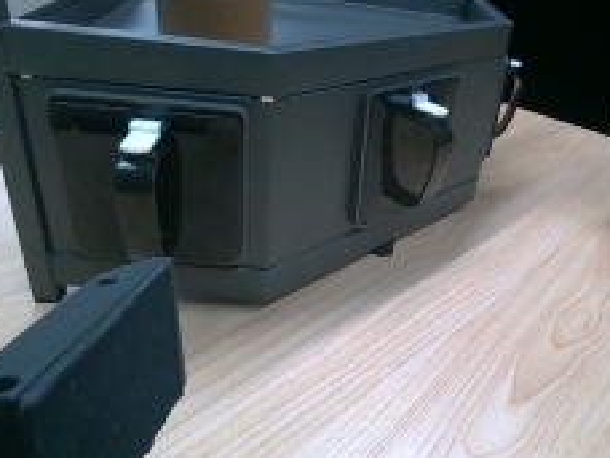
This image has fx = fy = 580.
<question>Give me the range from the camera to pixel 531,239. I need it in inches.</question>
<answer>18.7</answer>
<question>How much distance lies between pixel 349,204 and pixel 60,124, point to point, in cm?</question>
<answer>17.6</answer>
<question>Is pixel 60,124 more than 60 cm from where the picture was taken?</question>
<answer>No.</answer>
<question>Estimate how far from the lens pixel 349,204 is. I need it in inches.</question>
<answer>15.4</answer>
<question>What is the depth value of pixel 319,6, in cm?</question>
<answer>52.8</answer>
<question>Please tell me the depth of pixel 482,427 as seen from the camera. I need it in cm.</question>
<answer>28.8</answer>
